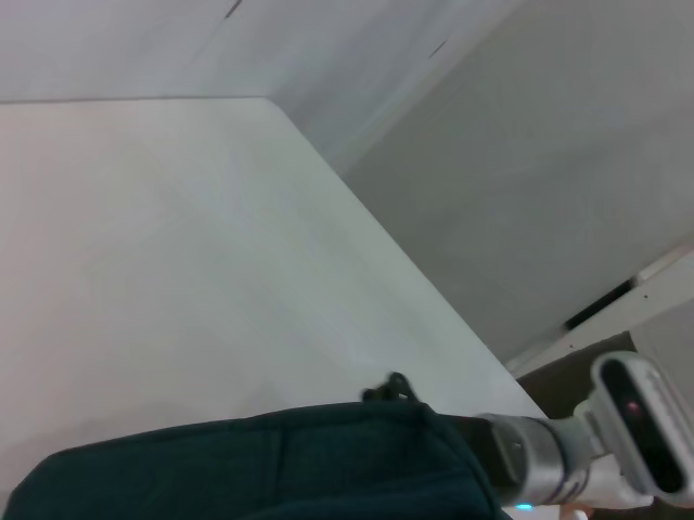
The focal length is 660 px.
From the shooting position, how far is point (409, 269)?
81.0 cm

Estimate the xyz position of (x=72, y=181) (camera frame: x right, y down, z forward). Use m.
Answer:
(-0.190, -0.058, 0.472)

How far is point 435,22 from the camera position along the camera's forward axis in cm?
104.4

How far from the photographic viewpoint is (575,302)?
1643 millimetres

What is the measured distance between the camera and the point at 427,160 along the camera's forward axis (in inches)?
63.57

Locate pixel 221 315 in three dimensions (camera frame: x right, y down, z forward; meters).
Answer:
(-0.090, 0.040, 0.502)

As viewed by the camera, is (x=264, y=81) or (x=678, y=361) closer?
(x=264, y=81)

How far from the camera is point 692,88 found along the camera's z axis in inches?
55.36

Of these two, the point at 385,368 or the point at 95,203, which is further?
the point at 385,368

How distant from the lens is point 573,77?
1467mm

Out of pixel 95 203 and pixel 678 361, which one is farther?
pixel 678 361

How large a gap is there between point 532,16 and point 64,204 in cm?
127.4

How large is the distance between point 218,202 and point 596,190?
1178 millimetres

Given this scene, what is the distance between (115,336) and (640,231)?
1415mm

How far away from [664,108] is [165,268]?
4.268 ft

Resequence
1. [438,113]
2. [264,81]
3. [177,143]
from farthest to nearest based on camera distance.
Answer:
[438,113], [264,81], [177,143]

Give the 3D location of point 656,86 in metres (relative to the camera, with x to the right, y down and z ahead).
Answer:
(0.675, -0.379, 1.424)

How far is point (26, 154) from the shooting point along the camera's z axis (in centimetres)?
45.3

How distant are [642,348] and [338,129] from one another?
0.633 metres

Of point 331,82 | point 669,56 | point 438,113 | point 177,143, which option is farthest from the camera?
point 438,113

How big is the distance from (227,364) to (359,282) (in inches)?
9.98

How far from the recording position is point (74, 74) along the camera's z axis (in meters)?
0.488

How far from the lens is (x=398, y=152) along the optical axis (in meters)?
1.626
